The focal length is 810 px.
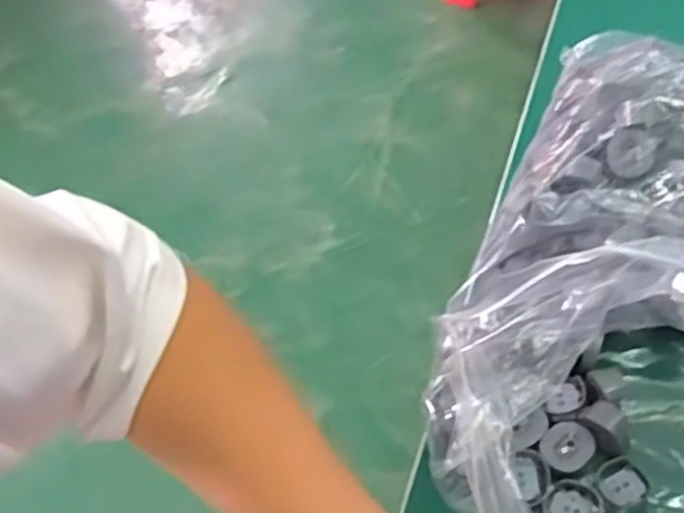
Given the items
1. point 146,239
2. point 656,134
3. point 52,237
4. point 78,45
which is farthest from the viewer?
point 78,45

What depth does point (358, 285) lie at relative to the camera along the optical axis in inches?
53.83

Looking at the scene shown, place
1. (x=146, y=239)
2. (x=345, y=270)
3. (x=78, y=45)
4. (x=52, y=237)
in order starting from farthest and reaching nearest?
(x=78, y=45)
(x=345, y=270)
(x=146, y=239)
(x=52, y=237)

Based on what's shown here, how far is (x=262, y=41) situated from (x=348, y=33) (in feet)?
0.586

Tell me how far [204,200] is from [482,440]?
1179 millimetres

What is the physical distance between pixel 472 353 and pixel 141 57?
149.8 centimetres

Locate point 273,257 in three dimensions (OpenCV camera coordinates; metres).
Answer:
(-0.114, 0.004, 1.382)

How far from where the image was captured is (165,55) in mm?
1750

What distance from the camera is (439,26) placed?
1723 millimetres

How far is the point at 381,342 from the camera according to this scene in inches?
50.79

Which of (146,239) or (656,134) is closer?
(146,239)

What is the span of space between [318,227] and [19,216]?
1104 millimetres

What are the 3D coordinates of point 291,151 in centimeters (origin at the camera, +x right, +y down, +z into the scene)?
(-9.1, -19.2, 154.6)

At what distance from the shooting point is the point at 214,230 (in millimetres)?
1445

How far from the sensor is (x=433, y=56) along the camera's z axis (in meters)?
1.663

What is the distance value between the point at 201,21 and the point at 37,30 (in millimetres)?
382

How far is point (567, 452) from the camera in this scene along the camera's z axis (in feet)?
1.302

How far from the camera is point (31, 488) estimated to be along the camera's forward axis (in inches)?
44.27

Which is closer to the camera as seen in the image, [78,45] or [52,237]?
[52,237]

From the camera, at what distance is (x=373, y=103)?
5.210ft

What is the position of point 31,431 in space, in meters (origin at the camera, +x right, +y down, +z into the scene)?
(-0.124, 0.071, 0.330)

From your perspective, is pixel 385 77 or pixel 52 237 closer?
pixel 52 237

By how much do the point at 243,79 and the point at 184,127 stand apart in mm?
154
